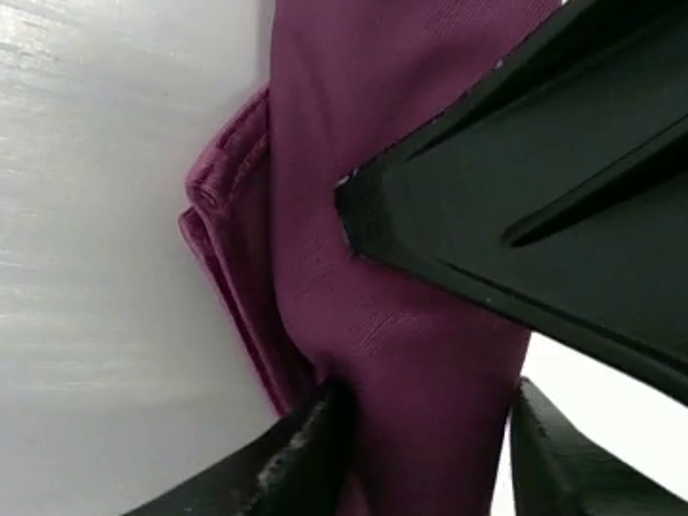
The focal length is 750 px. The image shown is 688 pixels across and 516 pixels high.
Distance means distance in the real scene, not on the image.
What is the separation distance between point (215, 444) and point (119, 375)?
24mm

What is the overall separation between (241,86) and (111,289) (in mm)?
40

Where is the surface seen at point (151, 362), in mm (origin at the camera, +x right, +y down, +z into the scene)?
(-32, 18, 131)

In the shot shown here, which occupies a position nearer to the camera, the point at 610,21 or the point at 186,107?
the point at 610,21

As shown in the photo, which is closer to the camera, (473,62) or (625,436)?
(473,62)

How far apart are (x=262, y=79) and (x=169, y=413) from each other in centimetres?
6.1

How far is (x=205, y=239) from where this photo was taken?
131mm

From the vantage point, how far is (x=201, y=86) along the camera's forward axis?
5.06 inches

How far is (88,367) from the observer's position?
12.6 cm

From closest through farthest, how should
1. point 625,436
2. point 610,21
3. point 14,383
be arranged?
point 610,21 → point 14,383 → point 625,436

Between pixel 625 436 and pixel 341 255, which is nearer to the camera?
pixel 341 255

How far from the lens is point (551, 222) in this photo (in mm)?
103

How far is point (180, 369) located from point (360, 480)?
0.038 meters

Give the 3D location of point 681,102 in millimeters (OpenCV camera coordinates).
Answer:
(44, -20, 94)

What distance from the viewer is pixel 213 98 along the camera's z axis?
13.0 cm

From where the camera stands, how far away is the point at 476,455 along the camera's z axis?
129 millimetres

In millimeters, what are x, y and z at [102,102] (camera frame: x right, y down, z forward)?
(-37, -24, 120)

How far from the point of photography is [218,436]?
0.141 metres

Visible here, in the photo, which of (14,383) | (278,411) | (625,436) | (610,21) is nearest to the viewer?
(610,21)

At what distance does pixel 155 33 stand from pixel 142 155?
0.019m

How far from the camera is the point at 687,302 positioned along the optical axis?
0.091 m

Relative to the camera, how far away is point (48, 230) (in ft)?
0.390

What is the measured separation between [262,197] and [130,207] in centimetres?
2.2
